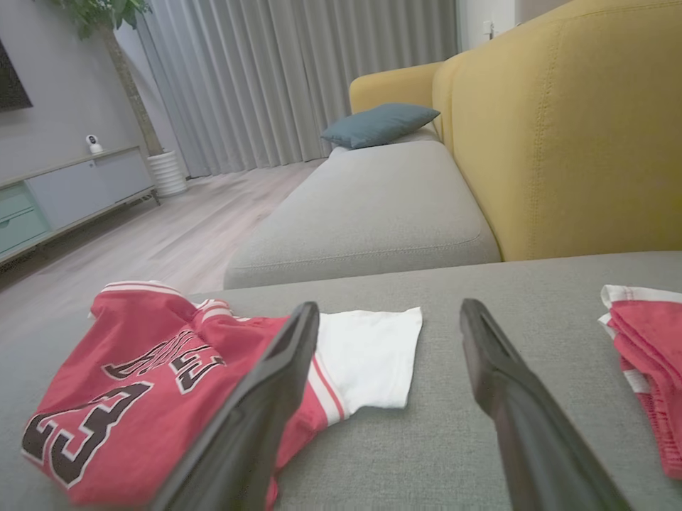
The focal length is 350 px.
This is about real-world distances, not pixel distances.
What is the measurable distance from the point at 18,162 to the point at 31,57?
0.769m

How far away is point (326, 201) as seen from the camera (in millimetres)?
896

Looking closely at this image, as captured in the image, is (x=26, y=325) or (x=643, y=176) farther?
(x=26, y=325)

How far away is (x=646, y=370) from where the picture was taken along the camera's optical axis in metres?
0.191

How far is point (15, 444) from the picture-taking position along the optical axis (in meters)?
0.332

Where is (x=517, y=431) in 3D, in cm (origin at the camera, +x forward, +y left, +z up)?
(6.4, -3.5, -3.5)

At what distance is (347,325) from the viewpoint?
36.9cm

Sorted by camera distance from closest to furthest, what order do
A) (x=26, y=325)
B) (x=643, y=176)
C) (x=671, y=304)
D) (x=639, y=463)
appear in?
(x=639, y=463)
(x=671, y=304)
(x=643, y=176)
(x=26, y=325)

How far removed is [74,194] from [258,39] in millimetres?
2148

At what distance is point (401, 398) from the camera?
0.264 metres

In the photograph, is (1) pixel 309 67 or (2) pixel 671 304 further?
(1) pixel 309 67

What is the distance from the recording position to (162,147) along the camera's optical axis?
3644 millimetres

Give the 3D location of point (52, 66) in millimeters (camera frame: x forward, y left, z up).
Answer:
(2798, 2076, 1367)

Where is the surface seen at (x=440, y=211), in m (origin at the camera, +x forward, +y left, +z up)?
(0.718, -0.207, 0.091)

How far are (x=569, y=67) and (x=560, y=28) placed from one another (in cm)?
5.7

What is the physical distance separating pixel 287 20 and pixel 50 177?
7.745ft

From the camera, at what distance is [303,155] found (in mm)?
3916

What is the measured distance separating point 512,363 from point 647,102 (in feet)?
1.787

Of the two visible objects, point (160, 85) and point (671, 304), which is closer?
point (671, 304)

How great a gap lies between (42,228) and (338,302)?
253.9 cm

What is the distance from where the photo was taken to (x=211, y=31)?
3560mm

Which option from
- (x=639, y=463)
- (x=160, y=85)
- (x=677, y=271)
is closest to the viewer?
(x=639, y=463)

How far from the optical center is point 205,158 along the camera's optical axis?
13.551 ft
